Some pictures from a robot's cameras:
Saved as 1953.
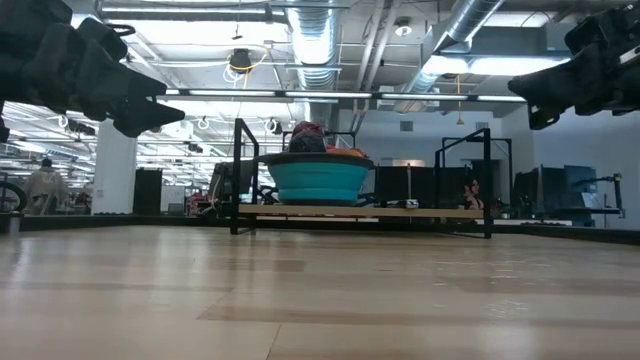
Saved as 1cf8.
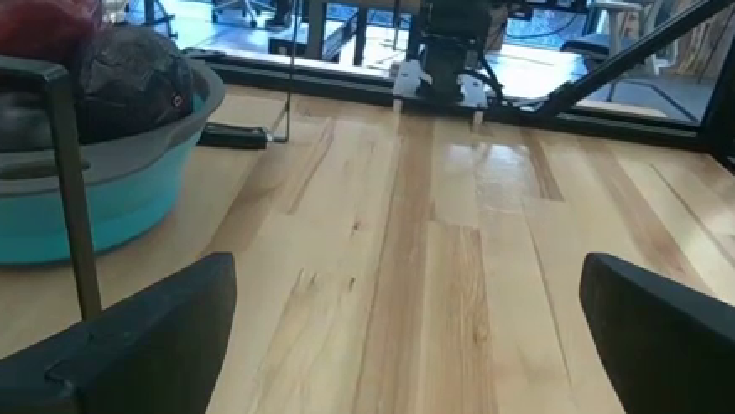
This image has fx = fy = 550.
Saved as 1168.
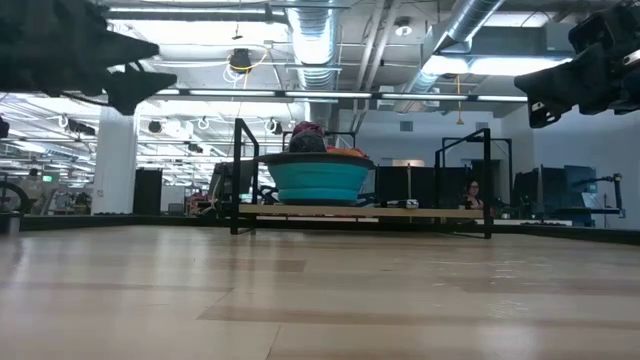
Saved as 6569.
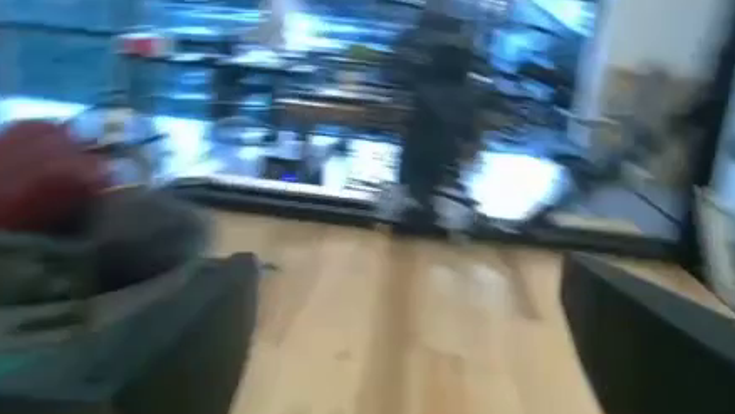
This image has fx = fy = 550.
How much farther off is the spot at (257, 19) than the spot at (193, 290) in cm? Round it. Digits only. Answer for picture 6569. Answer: 379
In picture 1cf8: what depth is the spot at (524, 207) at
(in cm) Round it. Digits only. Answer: 51
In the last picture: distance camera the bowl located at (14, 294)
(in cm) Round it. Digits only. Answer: 26
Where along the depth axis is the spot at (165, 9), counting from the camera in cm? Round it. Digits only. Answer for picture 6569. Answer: 398
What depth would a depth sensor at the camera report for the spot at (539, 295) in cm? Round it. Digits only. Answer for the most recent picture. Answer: 61
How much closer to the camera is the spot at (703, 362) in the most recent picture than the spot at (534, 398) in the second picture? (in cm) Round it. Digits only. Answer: 24
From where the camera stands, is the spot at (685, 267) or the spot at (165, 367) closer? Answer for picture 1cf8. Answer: spot at (165, 367)
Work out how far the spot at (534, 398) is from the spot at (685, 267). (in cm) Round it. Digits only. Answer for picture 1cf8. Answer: 23
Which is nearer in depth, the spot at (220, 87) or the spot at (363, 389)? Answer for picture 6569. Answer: spot at (363, 389)
